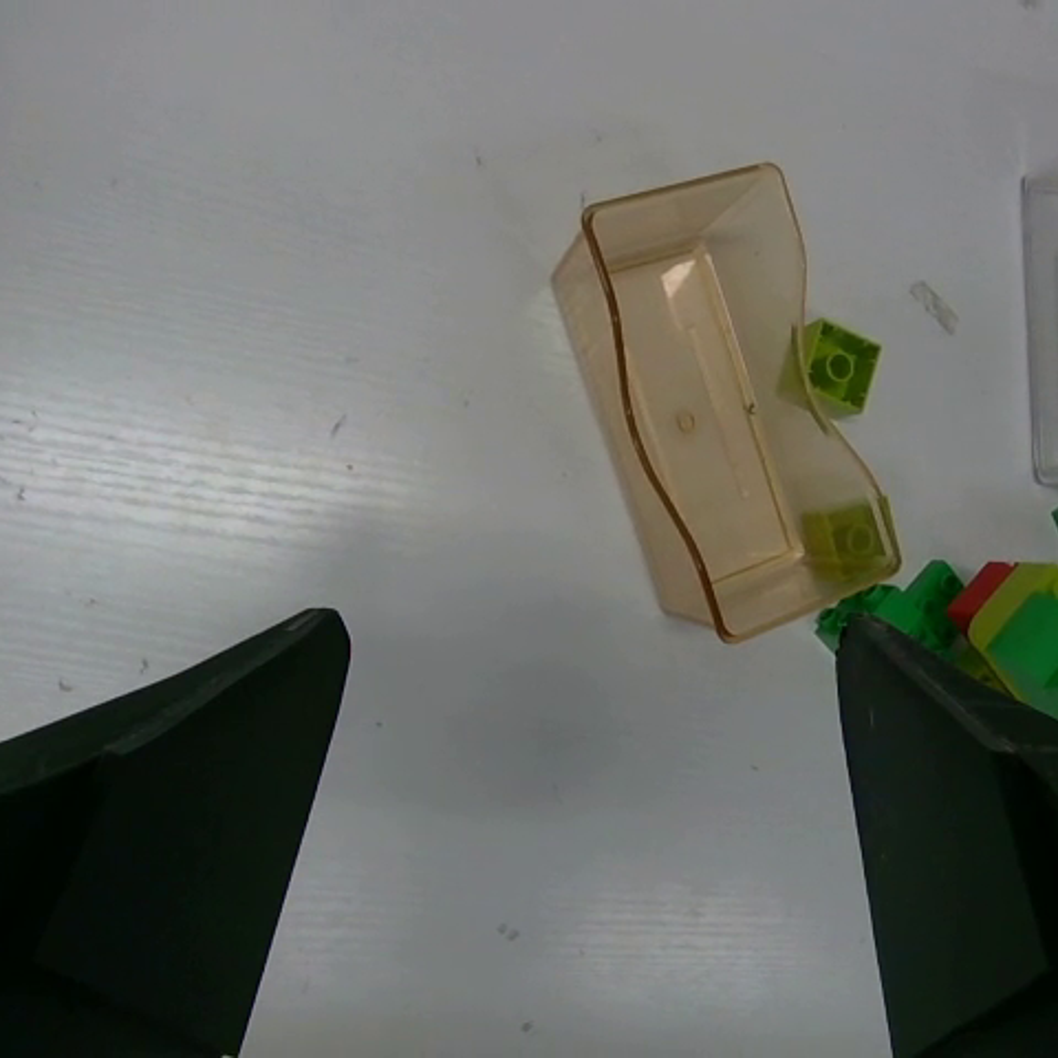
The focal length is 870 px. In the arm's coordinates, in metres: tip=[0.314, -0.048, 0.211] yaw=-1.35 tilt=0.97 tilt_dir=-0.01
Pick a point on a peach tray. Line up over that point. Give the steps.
Peach tray: at (710, 395)
Spot straight below the gripper: (436, 603)
Offset right in the image ≈ 0.115 m
Offset up in the image ≈ 0.089 m
Image right, in the arm's axes = (cos(yaw), sin(yaw)) = (cos(-1.35), sin(-1.35)) = (0.219, -0.976)
Image up, in the arm's axes = (-sin(yaw), cos(yaw)) = (0.976, 0.219)
Move = offset right × image right + offset up × image up = 0.115 × (0.219, -0.976) + 0.089 × (0.976, 0.219) = (0.112, -0.093) m
Goal = tip + move = (0.314, -0.048) + (0.112, -0.093) = (0.426, -0.141) m
Distance to move = √(0.112² + (-0.093)²) = 0.146 m
Lined up before the move (within 0.02 m)? 0.146 ≥ 0.02, so no
